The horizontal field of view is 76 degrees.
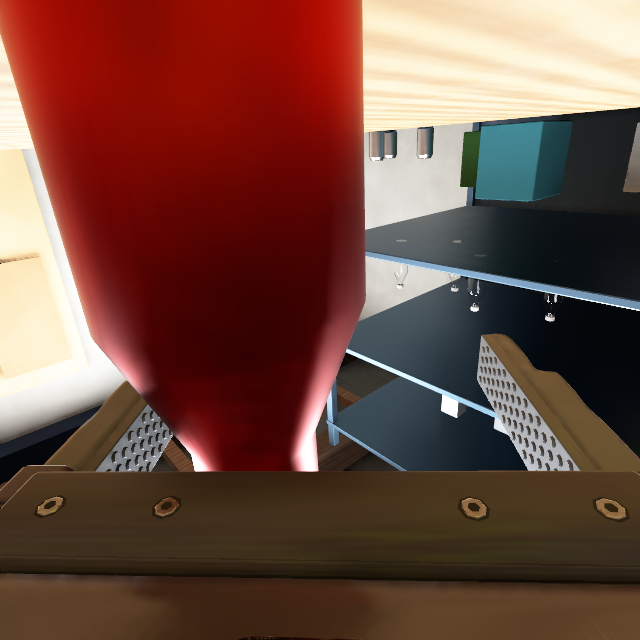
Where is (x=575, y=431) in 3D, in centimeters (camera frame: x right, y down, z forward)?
(6.2, 2.7, 9.9)

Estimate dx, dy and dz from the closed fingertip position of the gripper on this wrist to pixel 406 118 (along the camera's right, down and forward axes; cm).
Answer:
(12.8, -32.9, 47.2)

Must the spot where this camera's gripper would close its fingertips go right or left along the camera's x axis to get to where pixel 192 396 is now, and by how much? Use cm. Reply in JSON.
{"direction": "left", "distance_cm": 3.1}

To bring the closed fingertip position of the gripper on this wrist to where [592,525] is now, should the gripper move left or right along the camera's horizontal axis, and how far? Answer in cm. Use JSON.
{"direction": "right", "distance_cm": 3.4}

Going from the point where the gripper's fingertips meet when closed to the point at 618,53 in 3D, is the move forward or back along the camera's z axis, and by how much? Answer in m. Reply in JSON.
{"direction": "forward", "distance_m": 0.043}

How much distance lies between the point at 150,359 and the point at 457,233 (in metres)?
2.18

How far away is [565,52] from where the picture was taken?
0.641ft

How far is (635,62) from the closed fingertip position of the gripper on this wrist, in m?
0.25

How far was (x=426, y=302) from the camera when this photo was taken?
8.872ft

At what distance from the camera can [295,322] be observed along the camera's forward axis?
7.6 centimetres

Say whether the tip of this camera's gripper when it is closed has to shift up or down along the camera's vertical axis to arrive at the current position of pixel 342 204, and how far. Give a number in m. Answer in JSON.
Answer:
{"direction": "up", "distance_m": 0.038}

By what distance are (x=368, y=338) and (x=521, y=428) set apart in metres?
2.14

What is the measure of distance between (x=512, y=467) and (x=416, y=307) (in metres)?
1.06

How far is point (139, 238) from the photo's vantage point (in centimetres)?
6.5

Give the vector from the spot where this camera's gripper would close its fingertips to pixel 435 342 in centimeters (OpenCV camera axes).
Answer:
(60.3, 10.3, 199.5)

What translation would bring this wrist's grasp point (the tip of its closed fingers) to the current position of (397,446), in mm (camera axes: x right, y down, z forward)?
(421, 681, 2091)

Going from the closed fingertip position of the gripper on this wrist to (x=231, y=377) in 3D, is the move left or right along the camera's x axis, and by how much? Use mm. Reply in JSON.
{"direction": "left", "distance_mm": 23}

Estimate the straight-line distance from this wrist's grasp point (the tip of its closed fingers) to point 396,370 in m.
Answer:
1.81

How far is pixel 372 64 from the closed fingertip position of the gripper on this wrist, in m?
0.14

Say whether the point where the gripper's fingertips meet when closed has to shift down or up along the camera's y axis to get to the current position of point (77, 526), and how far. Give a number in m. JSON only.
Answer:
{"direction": "down", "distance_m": 0.017}
